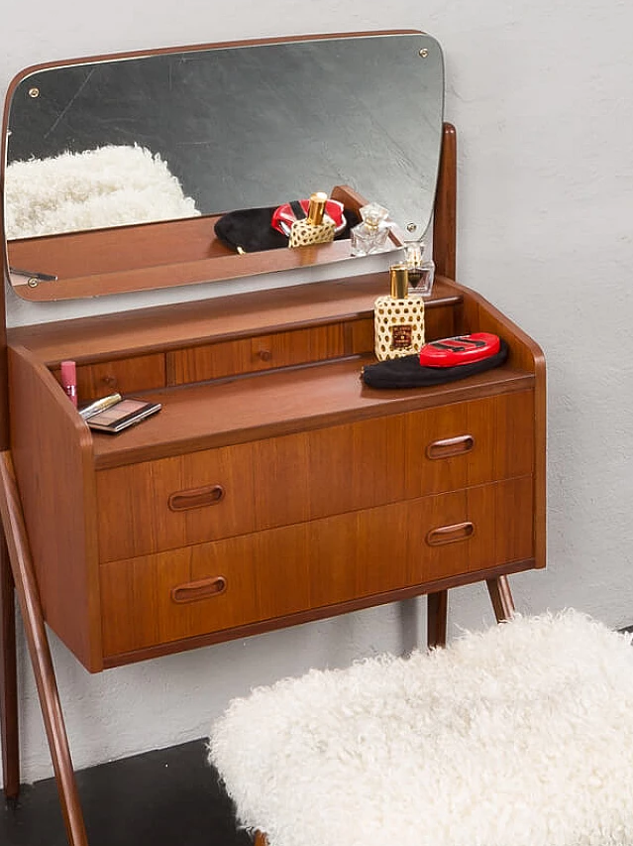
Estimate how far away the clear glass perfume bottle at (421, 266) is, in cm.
289.3
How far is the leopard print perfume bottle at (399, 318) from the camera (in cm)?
282.4
